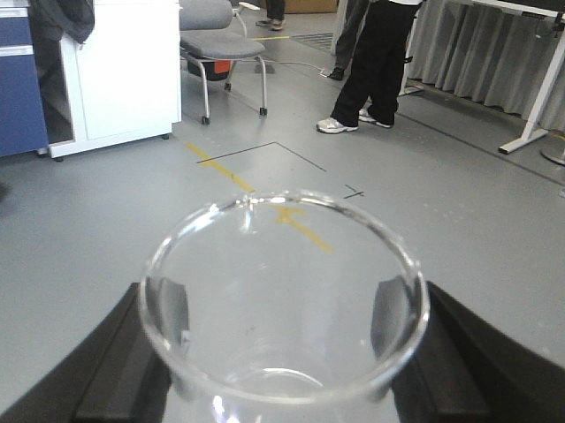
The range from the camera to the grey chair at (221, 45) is 2.596 meters.
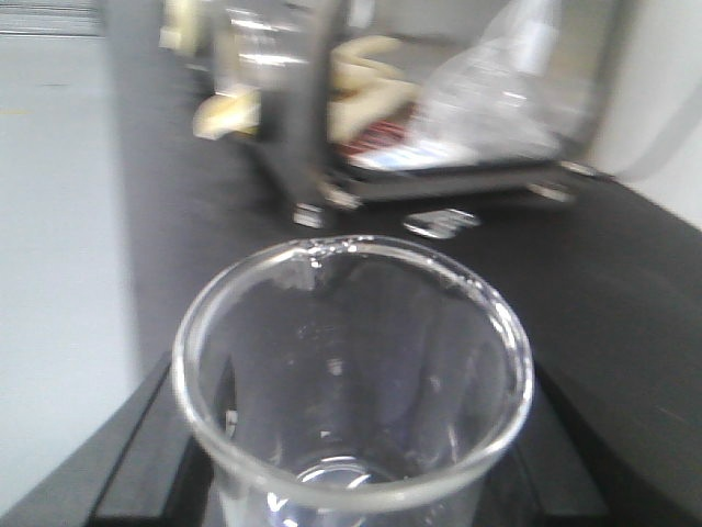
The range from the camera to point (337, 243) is 0.127 meters.
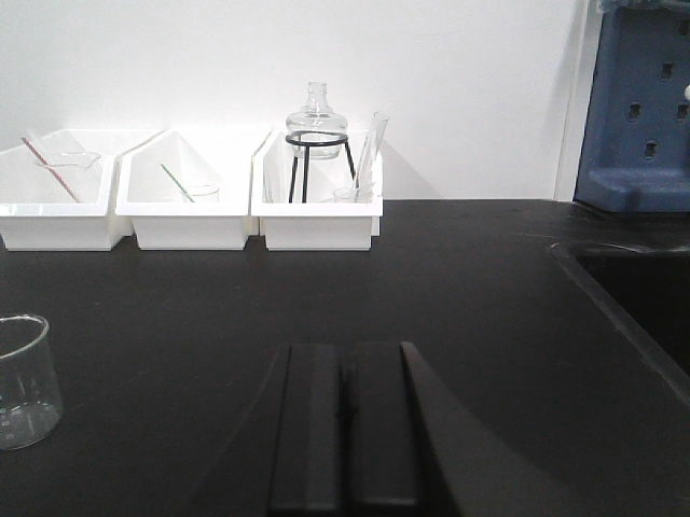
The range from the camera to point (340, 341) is 0.466 meters.
